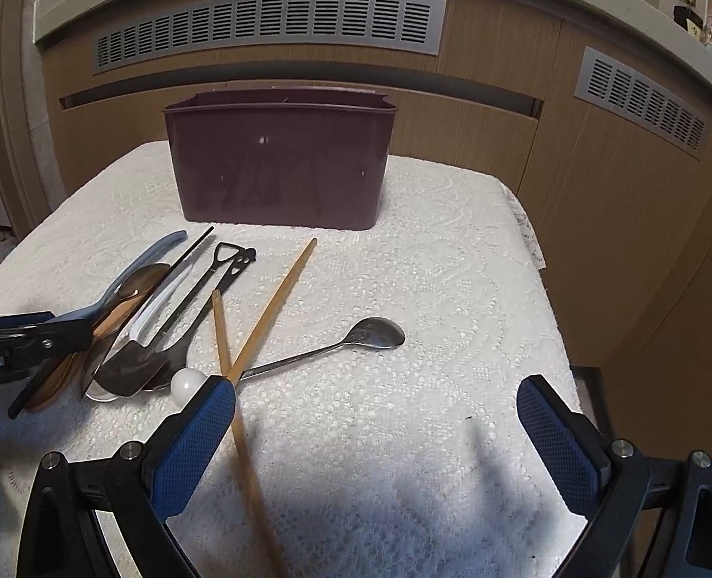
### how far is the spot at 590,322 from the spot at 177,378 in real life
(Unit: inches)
28

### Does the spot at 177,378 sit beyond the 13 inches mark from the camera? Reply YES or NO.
NO

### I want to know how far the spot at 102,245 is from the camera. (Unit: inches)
9

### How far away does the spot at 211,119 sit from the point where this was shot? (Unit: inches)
8

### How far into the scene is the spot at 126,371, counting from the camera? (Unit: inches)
6

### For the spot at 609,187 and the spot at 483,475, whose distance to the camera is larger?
spot at 609,187

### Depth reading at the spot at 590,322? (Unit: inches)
22

